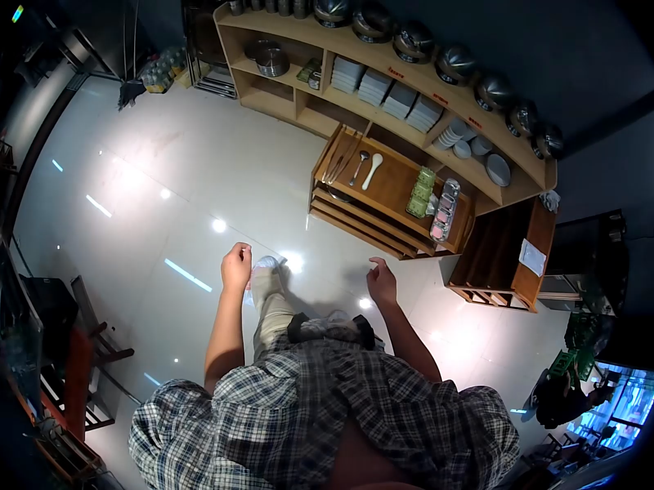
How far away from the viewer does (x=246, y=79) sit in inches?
51.69

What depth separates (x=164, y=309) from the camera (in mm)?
2059

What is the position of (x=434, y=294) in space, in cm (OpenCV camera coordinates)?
(74.1, 34.4, 158.3)

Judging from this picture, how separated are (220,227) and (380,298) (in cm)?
141.4

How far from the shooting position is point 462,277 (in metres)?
1.560

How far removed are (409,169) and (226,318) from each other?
31.81 inches

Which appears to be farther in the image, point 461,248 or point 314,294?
point 314,294

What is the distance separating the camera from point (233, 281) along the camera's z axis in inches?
19.80

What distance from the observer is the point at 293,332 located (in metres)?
0.507

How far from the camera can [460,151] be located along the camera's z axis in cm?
116.3

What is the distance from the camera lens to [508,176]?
1.184 metres

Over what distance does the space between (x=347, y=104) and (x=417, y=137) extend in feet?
1.344

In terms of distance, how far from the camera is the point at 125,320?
1392 millimetres

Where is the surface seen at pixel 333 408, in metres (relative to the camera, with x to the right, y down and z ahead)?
(0.008, 0.159, 0.206)

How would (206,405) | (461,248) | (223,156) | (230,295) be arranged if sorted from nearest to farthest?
(206,405), (230,295), (461,248), (223,156)

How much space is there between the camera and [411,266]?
62.95 inches

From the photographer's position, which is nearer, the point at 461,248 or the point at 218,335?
the point at 218,335

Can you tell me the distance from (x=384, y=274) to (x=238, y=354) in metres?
0.376

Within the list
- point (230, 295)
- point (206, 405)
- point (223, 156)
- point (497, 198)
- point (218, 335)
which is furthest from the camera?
point (223, 156)

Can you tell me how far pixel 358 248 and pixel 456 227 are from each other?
3.012ft

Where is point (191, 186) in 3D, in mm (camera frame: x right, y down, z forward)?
(-945, -405, 1537)

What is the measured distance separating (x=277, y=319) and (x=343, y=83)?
1.154 metres
